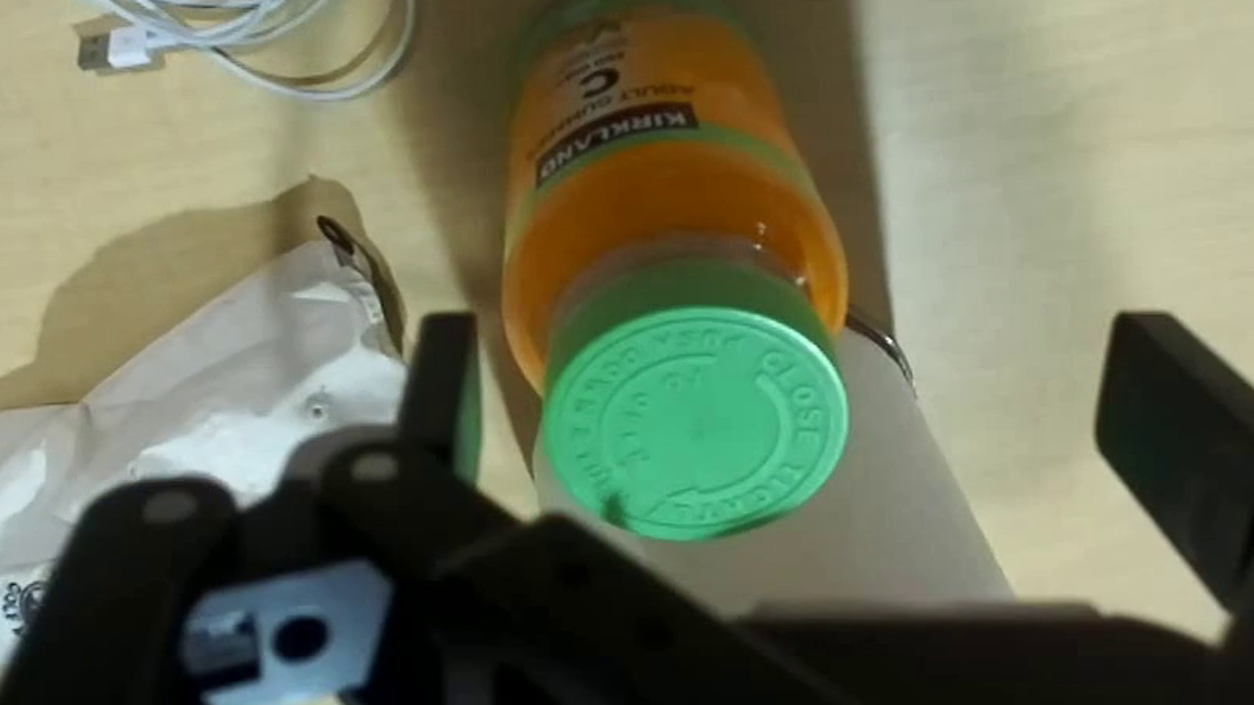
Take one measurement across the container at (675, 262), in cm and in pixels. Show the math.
Real size ~ 8.7 cm
Edge pixels: (505, 258), (844, 258)
Apparent size = 844 - 505 = 339 px
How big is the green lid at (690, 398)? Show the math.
Real size ~ 6.7 cm
Edge pixels: (546, 398), (845, 398)
Apparent size = 845 - 546 = 299 px
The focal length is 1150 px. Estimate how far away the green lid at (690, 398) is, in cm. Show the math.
Depth = focal length * real size / apparent size = 1150 * 6.7 / 299 = 25.8 cm
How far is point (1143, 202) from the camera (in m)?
0.453
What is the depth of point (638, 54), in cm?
33.6
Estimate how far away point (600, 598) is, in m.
0.088
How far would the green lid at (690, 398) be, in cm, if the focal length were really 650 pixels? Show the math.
Depth = focal length * real size / apparent size = 650 * 6.7 / 299 = 14.6 cm
